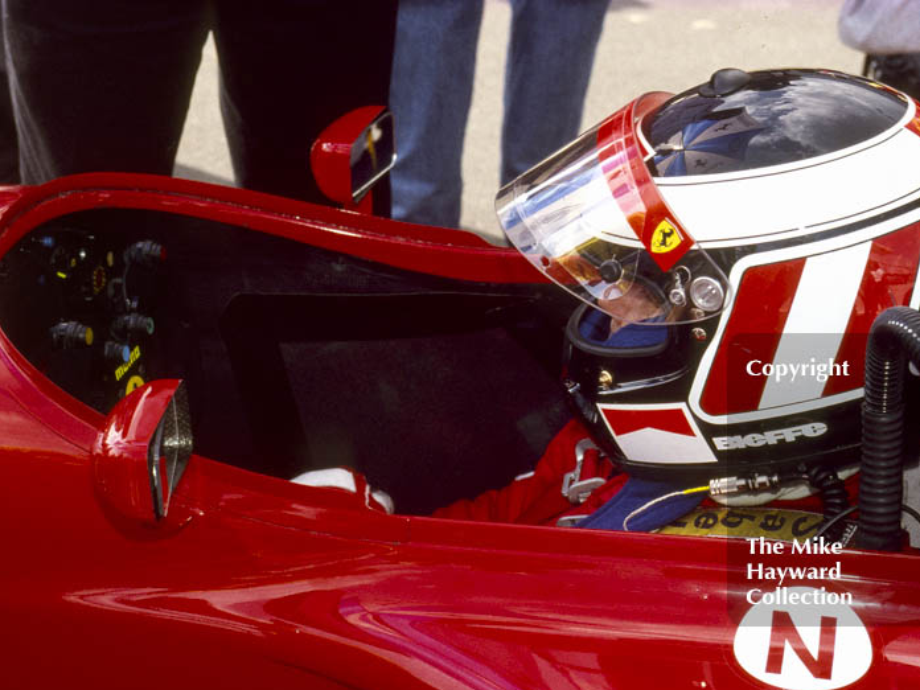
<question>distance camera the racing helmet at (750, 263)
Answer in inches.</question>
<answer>About 50.5 in.</answer>
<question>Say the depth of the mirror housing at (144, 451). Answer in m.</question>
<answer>About 1.123 m.</answer>
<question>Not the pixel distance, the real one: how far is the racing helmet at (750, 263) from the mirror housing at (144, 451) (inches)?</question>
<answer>About 18.4 in.</answer>
